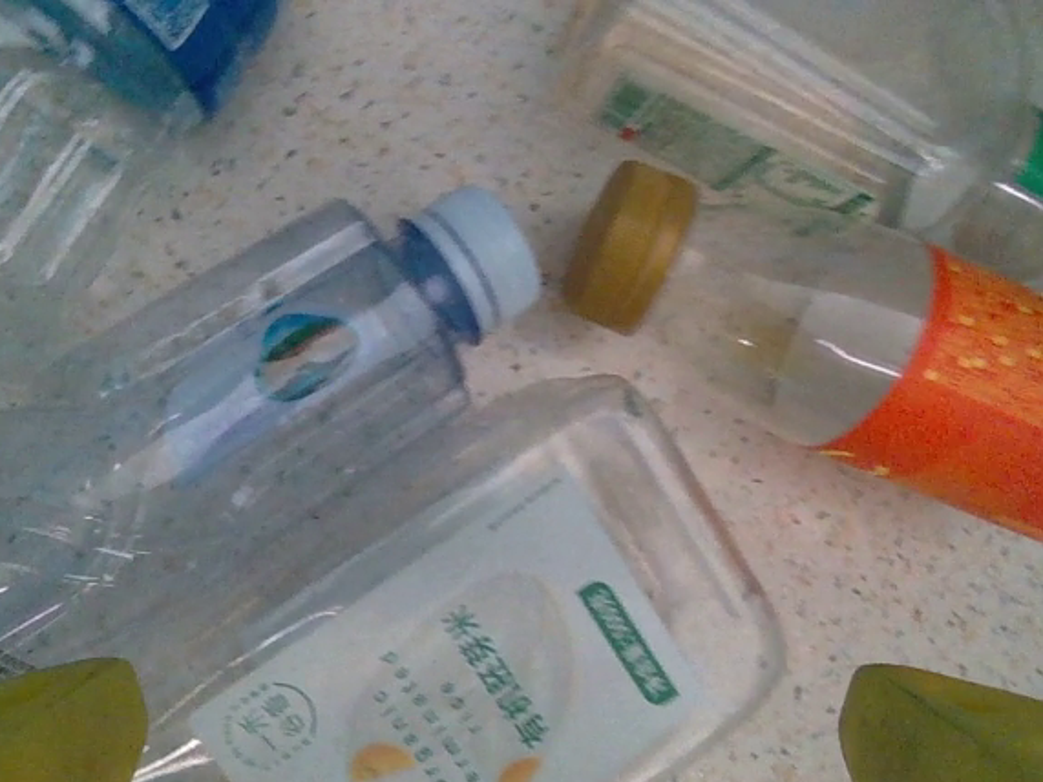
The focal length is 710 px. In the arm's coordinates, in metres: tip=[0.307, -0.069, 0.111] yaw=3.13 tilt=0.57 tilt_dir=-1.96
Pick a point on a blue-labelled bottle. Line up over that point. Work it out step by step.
Blue-labelled bottle: pixel (168, 37)
Where the gripper would land: (435, 623)
Error right in the image: about -0.052 m
Error up in the image: about 0.113 m
Image right, in the arm's axes = (cos(yaw), sin(yaw)) = (cos(3.13), sin(3.13)) = (-1.000, 0.012)
Image up, in the arm's axes = (-sin(yaw), cos(yaw)) = (-0.012, -1.000)
Move = error right * image right + error up * image up = -0.052 * (-1.000, 0.012) + 0.113 * (-0.012, -1.000) = (0.051, -0.114) m
Target = tip + move = (0.307, -0.069) + (0.051, -0.114) = (0.358, -0.183) m
Length of the move = sqrt(0.051^2 + (-0.114)^2) = 0.125 m
Lined up to begin with (within 0.02 m)? 0.125 >= 0.02, so no
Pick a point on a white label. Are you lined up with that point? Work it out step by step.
White label: pixel (499, 676)
Where the gripper would land: (435, 623)
Error right in the image: about 0.013 m
Error up in the image: about -0.011 m
Image right, in the arm's axes = (cos(yaw), sin(yaw)) = (cos(3.13), sin(3.13)) = (-1.000, 0.012)
Image up, in the arm's axes = (-sin(yaw), cos(yaw)) = (-0.012, -1.000)
Move = error right * image right + error up * image up = 0.013 * (-1.000, 0.012) + (-0.011) * (-0.012, -1.000) = (-0.013, 0.011) m
Target = tip + move = (0.307, -0.069) + (-0.013, 0.011) = (0.294, -0.058) m
Length of the move = sqrt((-0.013)^2 + 0.011^2) = 0.017 m
Lined up (within 0.02 m)? 0.017 < 0.02, so yes
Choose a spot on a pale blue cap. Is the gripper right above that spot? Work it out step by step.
Pale blue cap: pixel (481, 260)
Where the gripper would land: (435, 623)
Error right in the image: about 0.010 m
Error up in the image: about 0.075 m
Image right, in the arm's axes = (cos(yaw), sin(yaw)) = (cos(3.13), sin(3.13)) = (-1.000, 0.012)
Image up, in the arm's axes = (-sin(yaw), cos(yaw)) = (-0.012, -1.000)
Move = error right * image right + error up * image up = 0.010 * (-1.000, 0.012) + 0.075 * (-0.012, -1.000) = (-0.011, -0.075) m
Target = tip + move = (0.307, -0.069) + (-0.011, -0.075) = (0.296, -0.144) m
Length of the move = sqrt((-0.011)^2 + (-0.075)^2) = 0.076 m
Lined up (within 0.02 m)? 0.076 >= 0.02, so no
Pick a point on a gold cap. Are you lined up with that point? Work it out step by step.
Gold cap: pixel (631, 249)
Where the gripper would land: (435, 623)
Error right in the image: about 0.045 m
Error up in the image: about 0.081 m
Image right, in the arm's axes = (cos(yaw), sin(yaw)) = (cos(3.13), sin(3.13)) = (-1.000, 0.012)
Image up, in the arm's axes = (-sin(yaw), cos(yaw)) = (-0.012, -1.000)
Move = error right * image right + error up * image up = 0.045 * (-1.000, 0.012) + 0.081 * (-0.012, -1.000) = (-0.046, -0.080) m
Target = tip + move = (0.307, -0.069) + (-0.046, -0.080) = (0.261, -0.149) m
Length of the move = sqrt((-0.046)^2 + (-0.080)^2) = 0.092 m
Lined up (within 0.02 m)? 0.092 >= 0.02, so no
